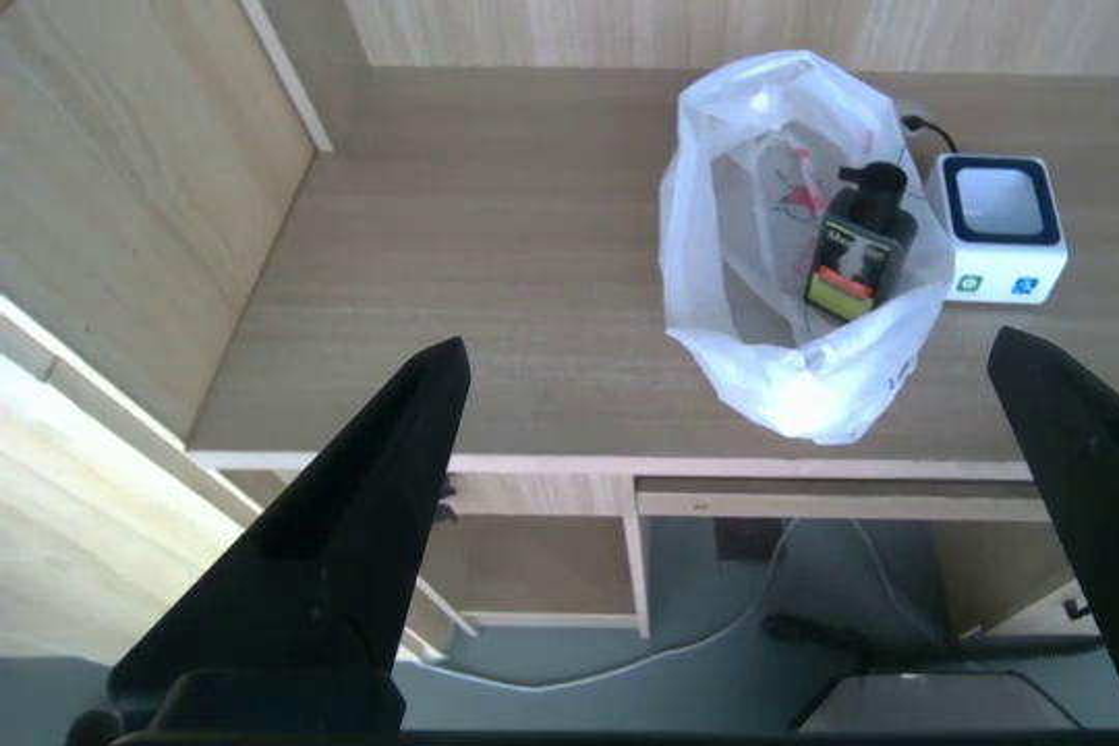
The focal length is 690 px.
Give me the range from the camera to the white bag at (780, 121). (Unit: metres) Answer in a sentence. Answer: Measured from the camera, the white bag at (780, 121) is 0.593 metres away.
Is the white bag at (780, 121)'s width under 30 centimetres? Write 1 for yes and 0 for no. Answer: 1
